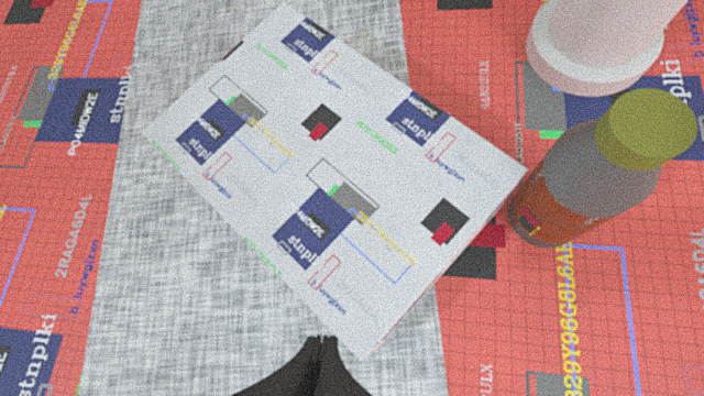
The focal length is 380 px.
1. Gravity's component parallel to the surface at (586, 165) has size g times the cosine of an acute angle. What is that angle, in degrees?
22
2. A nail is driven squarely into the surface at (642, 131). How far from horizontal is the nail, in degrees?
90
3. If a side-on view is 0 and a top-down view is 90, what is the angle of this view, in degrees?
70
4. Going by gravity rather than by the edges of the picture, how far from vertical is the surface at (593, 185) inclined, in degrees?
22
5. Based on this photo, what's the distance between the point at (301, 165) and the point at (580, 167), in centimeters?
14.2
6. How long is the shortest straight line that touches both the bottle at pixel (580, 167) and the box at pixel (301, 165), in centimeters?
0.6
